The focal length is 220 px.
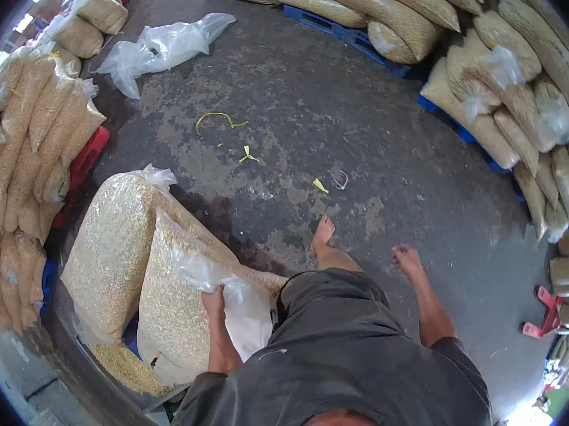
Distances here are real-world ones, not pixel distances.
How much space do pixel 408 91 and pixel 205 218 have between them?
69.68 inches

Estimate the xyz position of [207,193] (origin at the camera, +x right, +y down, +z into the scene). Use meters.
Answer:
(-0.493, -0.127, 1.351)

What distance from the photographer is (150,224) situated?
81.3 cm

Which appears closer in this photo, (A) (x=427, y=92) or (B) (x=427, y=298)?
(B) (x=427, y=298)

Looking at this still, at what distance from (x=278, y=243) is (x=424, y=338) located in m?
1.031

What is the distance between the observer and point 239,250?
1.342m

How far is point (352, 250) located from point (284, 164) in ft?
2.268

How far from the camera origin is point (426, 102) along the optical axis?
1316 mm

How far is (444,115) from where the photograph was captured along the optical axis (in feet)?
4.310

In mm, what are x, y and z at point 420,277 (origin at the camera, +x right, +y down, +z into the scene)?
(354, 168, 476)

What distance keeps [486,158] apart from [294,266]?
6.139ft

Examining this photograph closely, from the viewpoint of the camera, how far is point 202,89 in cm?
137.8

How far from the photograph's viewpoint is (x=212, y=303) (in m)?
0.589

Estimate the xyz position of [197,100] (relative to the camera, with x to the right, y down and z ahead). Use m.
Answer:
(-0.648, -0.832, 1.374)

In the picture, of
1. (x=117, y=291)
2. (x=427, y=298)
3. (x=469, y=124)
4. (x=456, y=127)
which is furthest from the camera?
(x=456, y=127)

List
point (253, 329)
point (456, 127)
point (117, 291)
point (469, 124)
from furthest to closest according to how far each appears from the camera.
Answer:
point (456, 127) → point (469, 124) → point (117, 291) → point (253, 329)

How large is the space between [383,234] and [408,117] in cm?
90.9

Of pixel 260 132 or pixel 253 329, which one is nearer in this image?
pixel 253 329

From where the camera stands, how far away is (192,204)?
1.359m

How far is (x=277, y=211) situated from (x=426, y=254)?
1093mm

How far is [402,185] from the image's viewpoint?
4.320 feet

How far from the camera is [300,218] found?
1.343m
